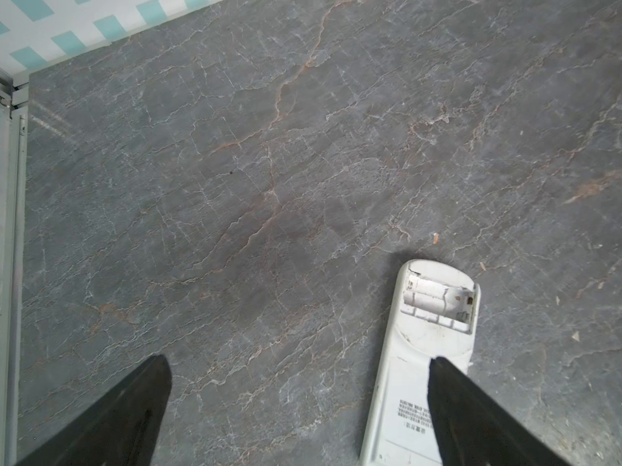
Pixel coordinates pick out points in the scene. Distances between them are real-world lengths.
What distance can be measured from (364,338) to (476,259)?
10.8 cm

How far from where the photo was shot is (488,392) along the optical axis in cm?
19.9

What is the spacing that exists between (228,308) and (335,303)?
92 mm

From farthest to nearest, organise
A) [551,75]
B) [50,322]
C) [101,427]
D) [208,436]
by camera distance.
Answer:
[551,75] → [50,322] → [208,436] → [101,427]

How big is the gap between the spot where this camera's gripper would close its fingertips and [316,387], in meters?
0.128

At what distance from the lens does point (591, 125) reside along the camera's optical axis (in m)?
0.239

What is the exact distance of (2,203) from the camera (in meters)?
0.312

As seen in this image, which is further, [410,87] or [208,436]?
[410,87]

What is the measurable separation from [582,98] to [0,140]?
0.673m

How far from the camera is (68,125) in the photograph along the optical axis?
281mm

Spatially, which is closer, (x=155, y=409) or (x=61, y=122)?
(x=155, y=409)

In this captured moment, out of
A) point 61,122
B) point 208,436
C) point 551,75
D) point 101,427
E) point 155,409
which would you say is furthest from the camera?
point 61,122

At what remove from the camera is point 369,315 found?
216 millimetres

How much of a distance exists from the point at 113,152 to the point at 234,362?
0.243 meters

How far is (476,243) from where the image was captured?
8.77 inches

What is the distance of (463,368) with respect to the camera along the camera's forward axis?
18.9 cm

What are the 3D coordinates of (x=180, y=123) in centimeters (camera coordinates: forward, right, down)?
(27.0, -14.1, -11.1)

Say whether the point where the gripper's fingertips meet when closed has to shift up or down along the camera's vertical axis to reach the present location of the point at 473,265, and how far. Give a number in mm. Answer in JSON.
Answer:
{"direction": "up", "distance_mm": 24}

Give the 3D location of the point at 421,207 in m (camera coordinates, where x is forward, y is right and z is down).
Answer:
(0.232, 0.095, -0.021)

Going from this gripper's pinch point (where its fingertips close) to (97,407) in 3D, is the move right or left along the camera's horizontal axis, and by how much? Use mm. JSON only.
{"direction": "left", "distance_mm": 50}

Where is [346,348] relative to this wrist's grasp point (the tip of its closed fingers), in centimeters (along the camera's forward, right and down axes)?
(11.6, 3.4, 3.7)

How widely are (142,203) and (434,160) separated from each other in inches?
11.14

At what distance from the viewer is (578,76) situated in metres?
0.250

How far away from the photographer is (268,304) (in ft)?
0.728

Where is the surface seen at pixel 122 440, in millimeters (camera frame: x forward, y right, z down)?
(74, -55, 56)

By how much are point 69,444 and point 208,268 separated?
18.1 cm

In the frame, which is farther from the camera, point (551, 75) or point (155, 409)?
point (551, 75)
